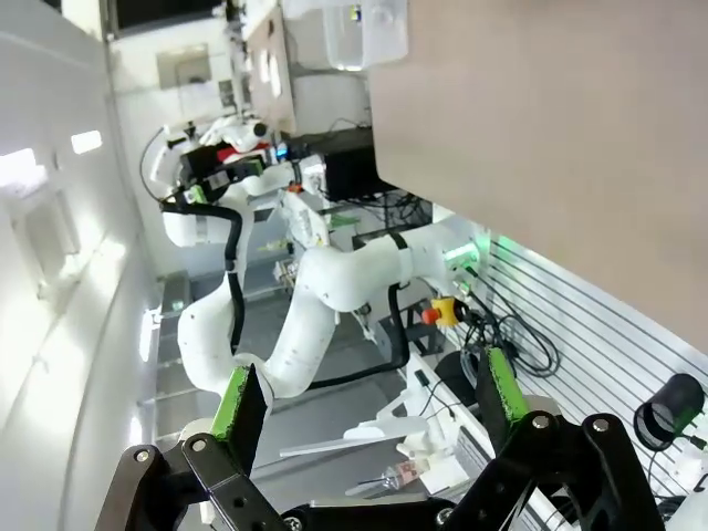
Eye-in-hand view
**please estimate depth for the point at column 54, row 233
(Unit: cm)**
270.5cm.

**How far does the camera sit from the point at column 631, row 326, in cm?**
54.2cm.

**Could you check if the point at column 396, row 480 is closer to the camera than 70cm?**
No.

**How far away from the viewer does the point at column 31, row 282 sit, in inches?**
89.0in.

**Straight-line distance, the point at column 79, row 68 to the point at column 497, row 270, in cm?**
470.5cm.

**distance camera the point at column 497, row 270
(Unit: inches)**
34.1in.

